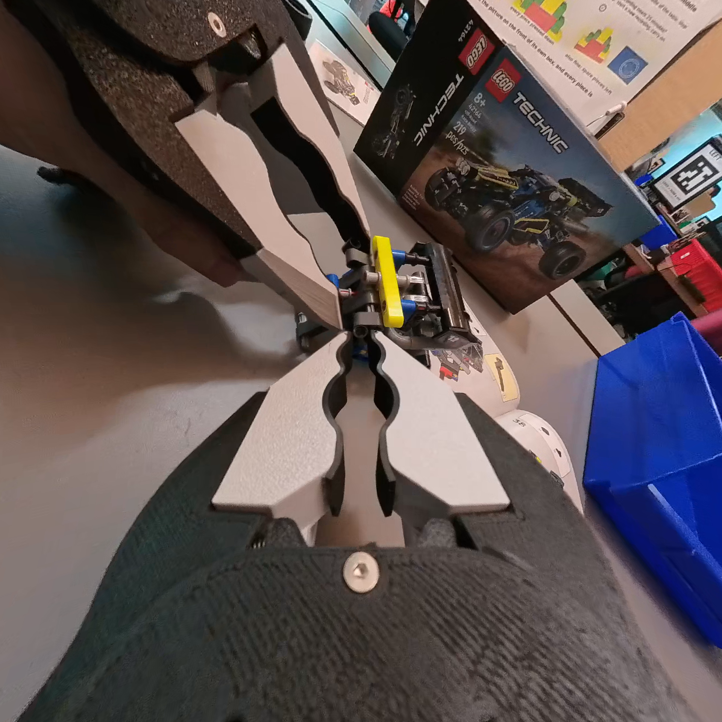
The point at (x=549, y=120) is at a depth of 242 millimetres.
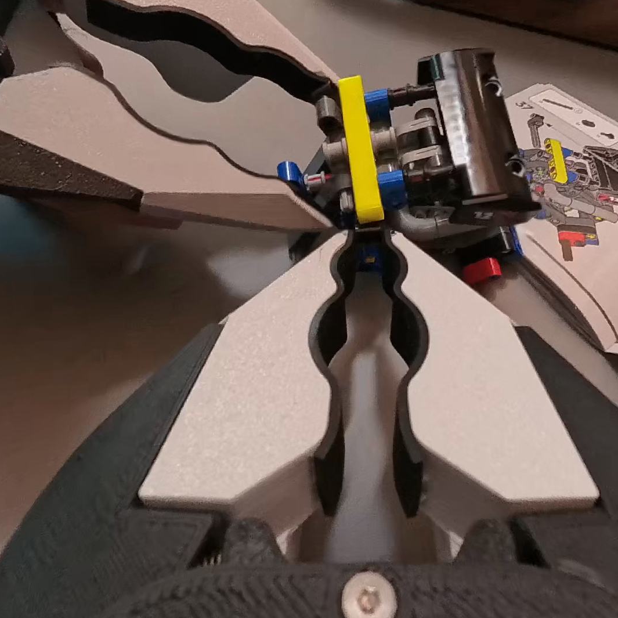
The point at (x=389, y=505) is at a depth of 155 millimetres.
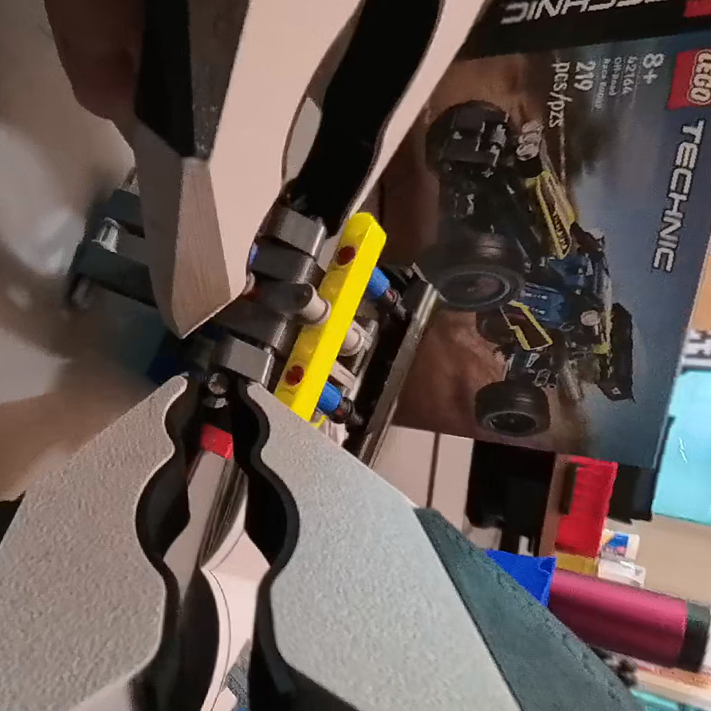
The point at (x=296, y=637) is at a depth of 71 millimetres.
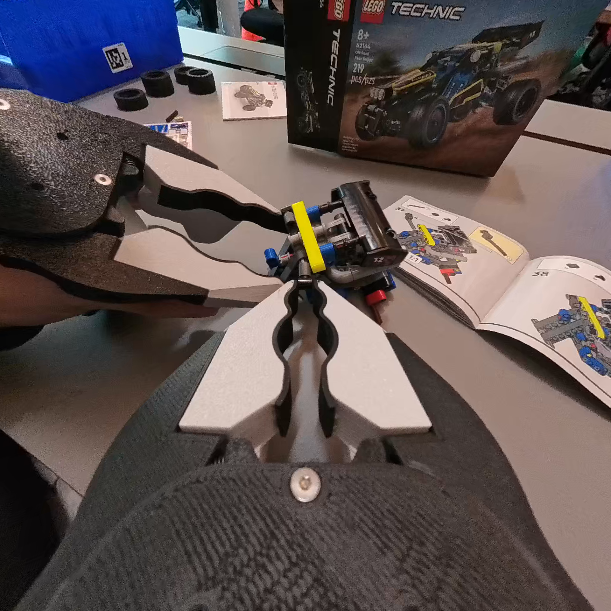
The point at (x=436, y=252) is at a depth of 225 millimetres.
